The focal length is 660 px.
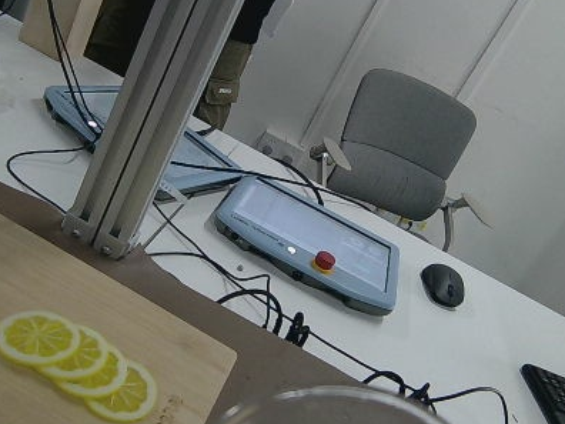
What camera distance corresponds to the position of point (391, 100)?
2035mm

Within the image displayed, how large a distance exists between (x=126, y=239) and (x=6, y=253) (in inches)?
4.21

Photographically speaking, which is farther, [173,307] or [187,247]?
[187,247]

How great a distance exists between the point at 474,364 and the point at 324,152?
1069 millimetres

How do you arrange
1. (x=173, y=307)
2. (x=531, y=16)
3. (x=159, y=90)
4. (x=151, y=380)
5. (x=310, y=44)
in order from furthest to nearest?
(x=310, y=44)
(x=531, y=16)
(x=173, y=307)
(x=159, y=90)
(x=151, y=380)

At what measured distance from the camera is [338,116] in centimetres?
249.4

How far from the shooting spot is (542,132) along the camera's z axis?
2.388 meters

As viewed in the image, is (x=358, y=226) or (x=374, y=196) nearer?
(x=358, y=226)

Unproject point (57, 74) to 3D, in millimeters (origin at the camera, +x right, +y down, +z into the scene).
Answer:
(-407, -248, 1177)

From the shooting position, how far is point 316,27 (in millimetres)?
2381

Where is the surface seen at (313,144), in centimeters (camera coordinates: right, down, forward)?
(11.9, -26.1, 255.2)

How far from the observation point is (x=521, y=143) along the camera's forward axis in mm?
2417

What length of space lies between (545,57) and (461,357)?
162.3cm

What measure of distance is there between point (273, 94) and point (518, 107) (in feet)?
2.936

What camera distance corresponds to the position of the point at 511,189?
2.491 metres

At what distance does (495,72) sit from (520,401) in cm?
161.5

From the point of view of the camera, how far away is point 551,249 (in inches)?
100.23

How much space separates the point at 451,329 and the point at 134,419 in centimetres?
70.4

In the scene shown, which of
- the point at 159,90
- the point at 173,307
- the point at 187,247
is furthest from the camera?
the point at 187,247

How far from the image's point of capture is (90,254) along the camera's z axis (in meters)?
0.606

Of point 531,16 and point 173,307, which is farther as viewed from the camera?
point 531,16

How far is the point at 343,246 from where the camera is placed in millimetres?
1059

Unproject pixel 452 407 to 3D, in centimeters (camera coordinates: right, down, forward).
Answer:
(22.2, 25.5, 87.7)
